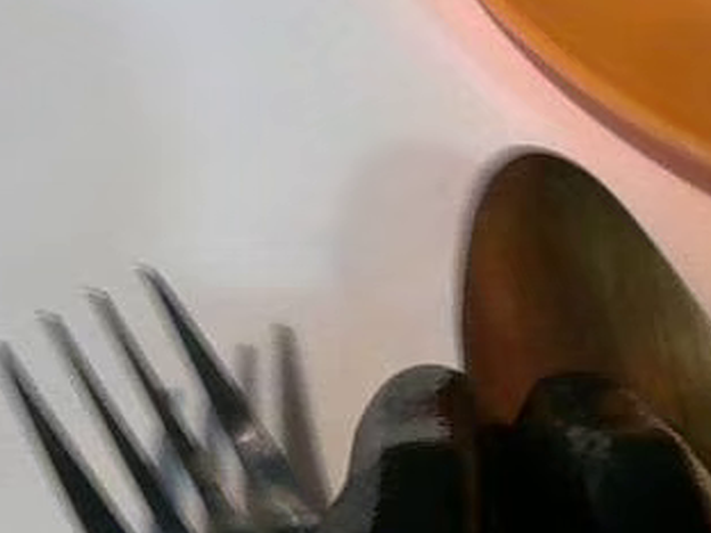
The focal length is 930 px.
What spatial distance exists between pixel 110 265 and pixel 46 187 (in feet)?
0.073

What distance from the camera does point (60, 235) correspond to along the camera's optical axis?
153 mm

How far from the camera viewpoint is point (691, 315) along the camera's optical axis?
0.419 ft

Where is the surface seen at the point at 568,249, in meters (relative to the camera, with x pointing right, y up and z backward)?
(0.033, 0.002, -0.141)

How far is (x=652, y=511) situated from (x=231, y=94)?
12.2cm

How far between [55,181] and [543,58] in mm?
83

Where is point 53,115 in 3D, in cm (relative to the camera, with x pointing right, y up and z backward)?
(-5.3, 2.6, -17.1)

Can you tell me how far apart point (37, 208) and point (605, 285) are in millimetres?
93

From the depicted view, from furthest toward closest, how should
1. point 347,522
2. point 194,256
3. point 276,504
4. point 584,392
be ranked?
point 194,256, point 276,504, point 584,392, point 347,522

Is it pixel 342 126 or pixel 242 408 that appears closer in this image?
pixel 242 408

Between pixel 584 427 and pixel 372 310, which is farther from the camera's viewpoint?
pixel 372 310

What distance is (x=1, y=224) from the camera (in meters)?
0.156

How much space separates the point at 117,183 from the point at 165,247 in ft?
0.058

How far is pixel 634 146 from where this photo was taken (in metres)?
0.144

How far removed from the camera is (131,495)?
123 millimetres

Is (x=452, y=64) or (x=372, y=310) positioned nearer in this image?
(x=372, y=310)

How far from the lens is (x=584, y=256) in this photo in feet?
0.465

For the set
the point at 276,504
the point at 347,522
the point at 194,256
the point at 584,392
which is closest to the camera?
the point at 347,522

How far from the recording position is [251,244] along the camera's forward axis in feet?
0.481

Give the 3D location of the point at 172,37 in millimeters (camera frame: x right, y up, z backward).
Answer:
(-34, 43, -181)

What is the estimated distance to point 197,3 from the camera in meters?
0.186

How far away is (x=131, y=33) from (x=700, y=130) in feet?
0.356

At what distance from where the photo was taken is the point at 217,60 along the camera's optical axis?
175mm
